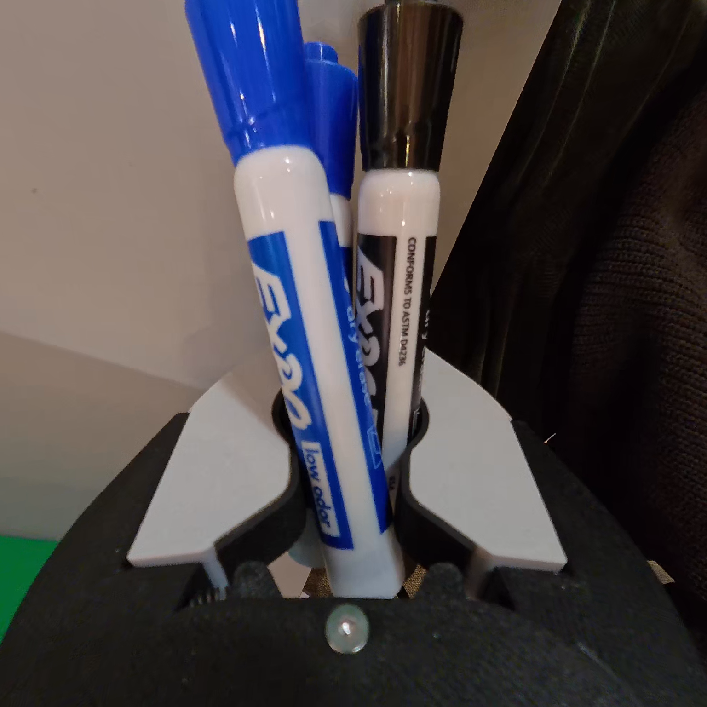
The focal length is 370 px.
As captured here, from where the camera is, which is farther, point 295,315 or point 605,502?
point 605,502

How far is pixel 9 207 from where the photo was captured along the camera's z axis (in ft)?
0.434

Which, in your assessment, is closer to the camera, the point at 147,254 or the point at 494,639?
the point at 494,639

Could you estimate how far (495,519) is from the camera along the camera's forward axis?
0.067 metres

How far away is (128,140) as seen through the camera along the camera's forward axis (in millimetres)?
138

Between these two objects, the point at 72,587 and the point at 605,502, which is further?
the point at 605,502

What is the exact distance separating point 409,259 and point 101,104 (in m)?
0.131

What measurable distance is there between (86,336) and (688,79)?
37.6cm

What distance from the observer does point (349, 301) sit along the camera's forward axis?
73mm

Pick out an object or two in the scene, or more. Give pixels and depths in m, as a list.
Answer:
- dark knitted sleeve [653,317]: 0.208 m
- blue-capped marker [290,269]: 0.066 m
- black-capped marker [405,221]: 0.074 m

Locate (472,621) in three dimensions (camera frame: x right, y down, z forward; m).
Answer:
(0.016, 0.037, 0.048)

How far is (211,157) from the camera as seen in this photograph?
5.78 inches

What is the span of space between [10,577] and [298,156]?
7.26 inches

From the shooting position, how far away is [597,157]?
0.829ft

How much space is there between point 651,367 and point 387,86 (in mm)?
223

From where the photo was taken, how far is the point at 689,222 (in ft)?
0.713

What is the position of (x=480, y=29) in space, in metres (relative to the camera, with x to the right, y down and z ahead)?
(0.053, -0.134, 0.164)

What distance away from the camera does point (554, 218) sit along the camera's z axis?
0.853ft
